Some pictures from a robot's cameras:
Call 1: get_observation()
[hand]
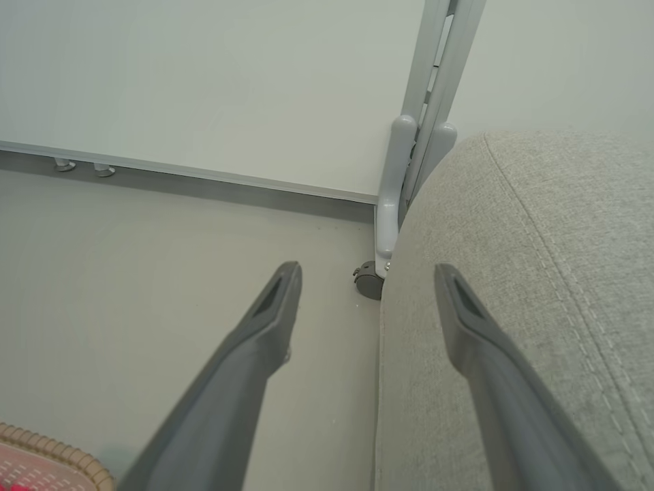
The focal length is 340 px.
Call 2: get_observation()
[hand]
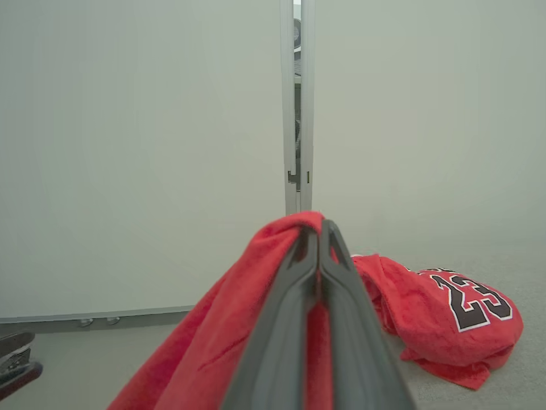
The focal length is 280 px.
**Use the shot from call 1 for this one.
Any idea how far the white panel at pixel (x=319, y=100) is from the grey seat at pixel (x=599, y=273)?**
493 millimetres

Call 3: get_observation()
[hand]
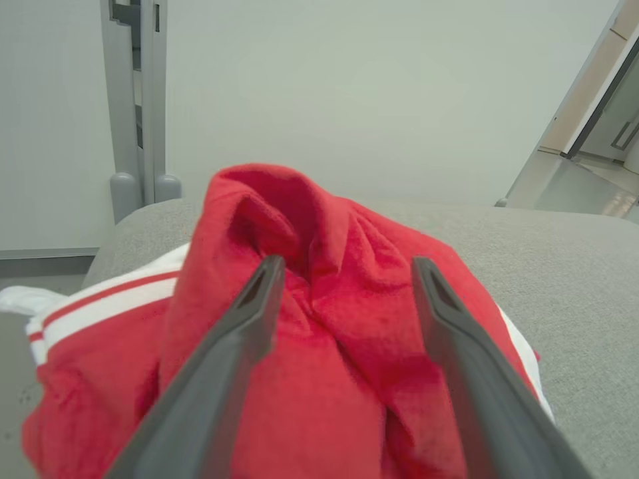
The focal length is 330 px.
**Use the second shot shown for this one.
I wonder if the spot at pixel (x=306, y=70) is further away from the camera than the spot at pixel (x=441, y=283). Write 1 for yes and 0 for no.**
1

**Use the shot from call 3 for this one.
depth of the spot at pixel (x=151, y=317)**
130 millimetres

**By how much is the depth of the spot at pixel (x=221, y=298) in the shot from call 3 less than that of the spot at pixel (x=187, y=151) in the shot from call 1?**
523 millimetres

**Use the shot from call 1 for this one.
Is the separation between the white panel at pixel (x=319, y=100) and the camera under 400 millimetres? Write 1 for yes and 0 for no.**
0

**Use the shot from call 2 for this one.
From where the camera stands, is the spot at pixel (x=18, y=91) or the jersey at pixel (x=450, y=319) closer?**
The jersey at pixel (x=450, y=319)

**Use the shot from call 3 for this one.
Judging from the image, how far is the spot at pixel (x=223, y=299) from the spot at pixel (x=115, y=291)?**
64 millimetres

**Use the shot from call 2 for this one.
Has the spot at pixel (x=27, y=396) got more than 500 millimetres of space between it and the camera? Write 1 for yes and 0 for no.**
1

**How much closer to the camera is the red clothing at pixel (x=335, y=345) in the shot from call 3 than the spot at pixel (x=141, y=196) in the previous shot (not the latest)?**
706 millimetres

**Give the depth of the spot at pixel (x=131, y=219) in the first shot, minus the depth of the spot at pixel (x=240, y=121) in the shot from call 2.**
-136 millimetres

